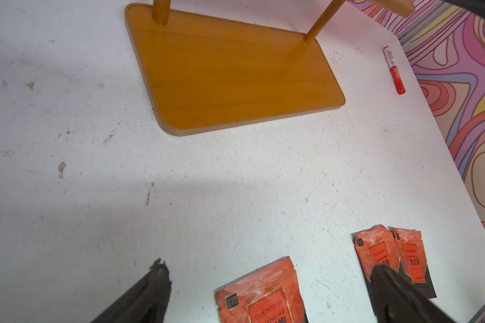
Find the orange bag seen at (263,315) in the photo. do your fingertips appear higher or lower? Higher
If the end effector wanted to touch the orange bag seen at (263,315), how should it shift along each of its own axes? Left by 0.005 m, down by 0.102 m and forward by 0.039 m
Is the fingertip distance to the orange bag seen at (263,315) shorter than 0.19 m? Yes
